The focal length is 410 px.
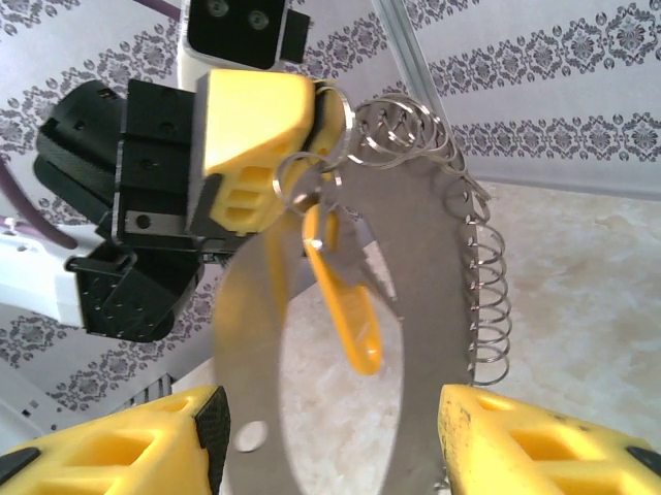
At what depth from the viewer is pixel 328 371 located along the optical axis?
558 millimetres

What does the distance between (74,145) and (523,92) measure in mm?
655

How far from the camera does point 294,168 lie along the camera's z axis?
12.6 cm

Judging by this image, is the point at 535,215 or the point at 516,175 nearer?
the point at 535,215

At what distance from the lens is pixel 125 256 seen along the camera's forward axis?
259 millimetres

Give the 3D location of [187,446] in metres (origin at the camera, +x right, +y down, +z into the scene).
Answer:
(-0.025, 0.035, 0.072)

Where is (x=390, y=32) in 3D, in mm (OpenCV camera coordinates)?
(116, -422, 775)

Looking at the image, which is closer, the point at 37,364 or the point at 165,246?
the point at 165,246

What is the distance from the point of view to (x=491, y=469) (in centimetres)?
6.5

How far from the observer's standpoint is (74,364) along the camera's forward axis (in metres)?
0.70

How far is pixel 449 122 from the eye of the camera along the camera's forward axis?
0.84 metres

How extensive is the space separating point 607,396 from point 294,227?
0.35 meters

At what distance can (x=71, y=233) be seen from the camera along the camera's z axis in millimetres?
267

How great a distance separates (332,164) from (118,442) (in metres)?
0.09

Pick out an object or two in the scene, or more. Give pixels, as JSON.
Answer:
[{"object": "keyring", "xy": [323, 235]}, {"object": "split rings", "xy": [485, 300]}]

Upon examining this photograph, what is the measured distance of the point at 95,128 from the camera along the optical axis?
209 mm

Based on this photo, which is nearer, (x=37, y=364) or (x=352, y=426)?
(x=352, y=426)

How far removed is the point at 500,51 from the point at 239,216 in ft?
2.15
